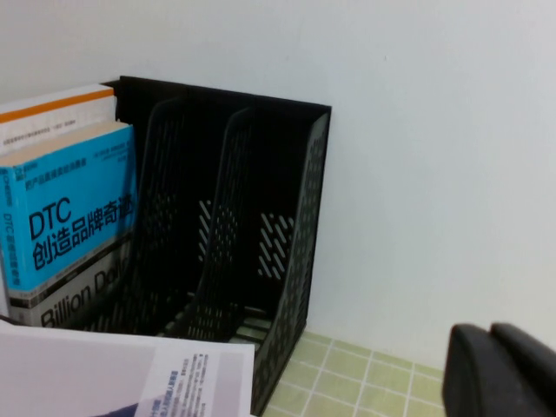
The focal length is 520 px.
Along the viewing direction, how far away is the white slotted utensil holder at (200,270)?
no white slotted utensil holder in view

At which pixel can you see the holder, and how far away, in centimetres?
(261,191), 54 cm

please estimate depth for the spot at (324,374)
53 cm

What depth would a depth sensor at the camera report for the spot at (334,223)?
54 cm

